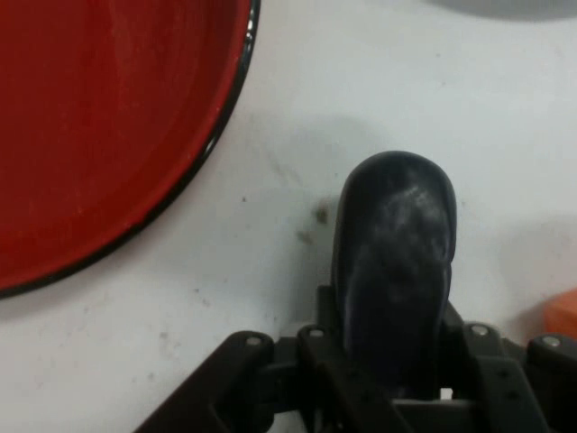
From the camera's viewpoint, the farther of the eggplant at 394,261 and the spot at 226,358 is the eggplant at 394,261.
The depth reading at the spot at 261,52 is 9.2 inches.
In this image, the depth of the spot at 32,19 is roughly 9.2 inches.
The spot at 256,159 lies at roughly 9.2 inches from the camera.
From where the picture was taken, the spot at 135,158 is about 8.9 inches away.
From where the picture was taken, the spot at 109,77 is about 9.2 inches away.
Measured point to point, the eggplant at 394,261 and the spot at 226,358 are 2.2 inches apart.
